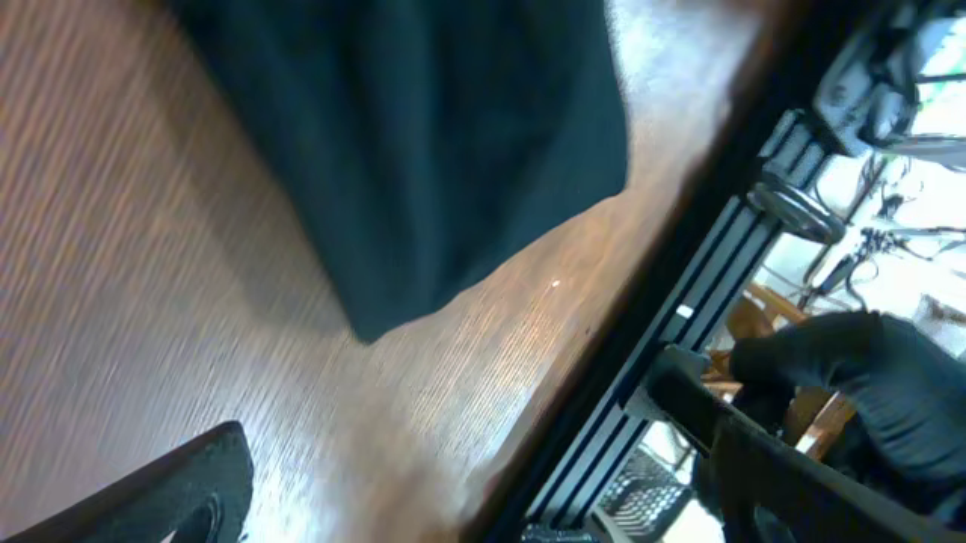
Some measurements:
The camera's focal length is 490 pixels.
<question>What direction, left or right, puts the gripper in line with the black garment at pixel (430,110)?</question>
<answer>left</answer>
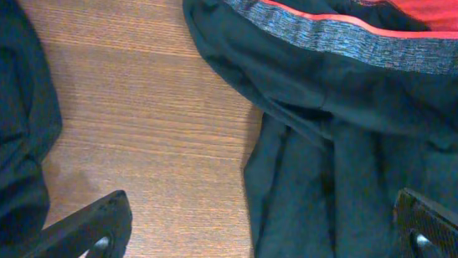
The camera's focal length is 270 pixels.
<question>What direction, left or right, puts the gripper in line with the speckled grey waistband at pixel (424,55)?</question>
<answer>right</answer>
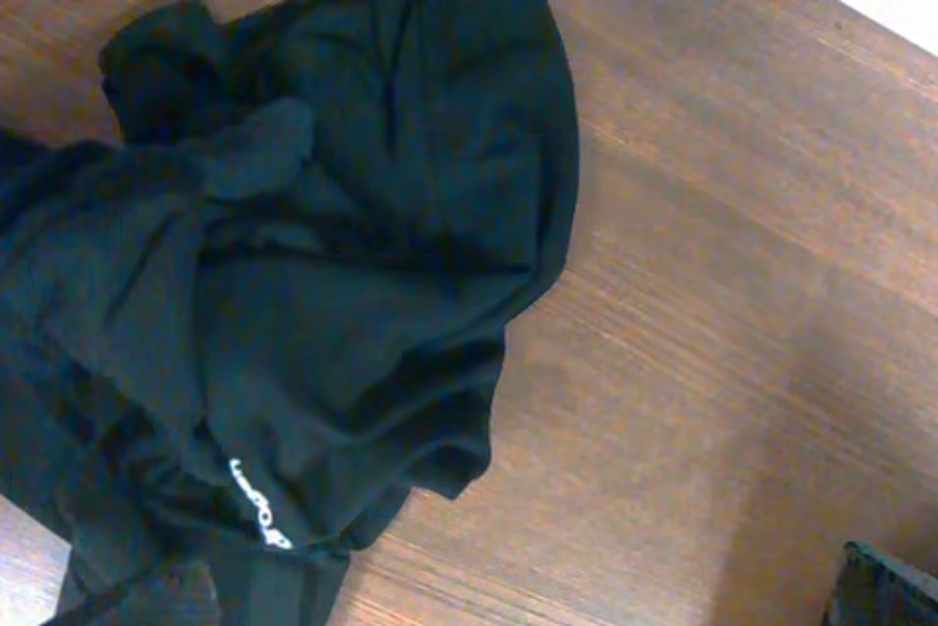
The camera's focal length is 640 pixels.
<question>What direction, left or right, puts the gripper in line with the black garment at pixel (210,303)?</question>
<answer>left</answer>
